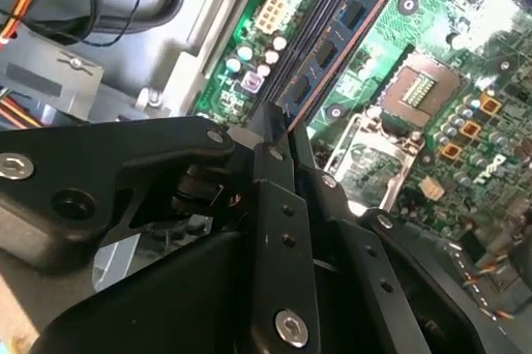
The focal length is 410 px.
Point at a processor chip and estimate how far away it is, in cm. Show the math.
Location: (423, 85)
Opposite edges: (401, 117), (438, 63)
Apparent span = √((438 - 401)² + (117 - 63)²) = 65 px
True span ≈ 3.9 cm
Depth = focal length · true span / apparent span = 410 · 3.9 / 65 = 24.6 cm
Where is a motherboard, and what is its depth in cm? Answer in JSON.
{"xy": [427, 39], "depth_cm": 24.0}
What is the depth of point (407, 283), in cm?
10.0
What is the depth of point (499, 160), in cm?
28.2
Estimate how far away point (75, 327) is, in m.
0.06
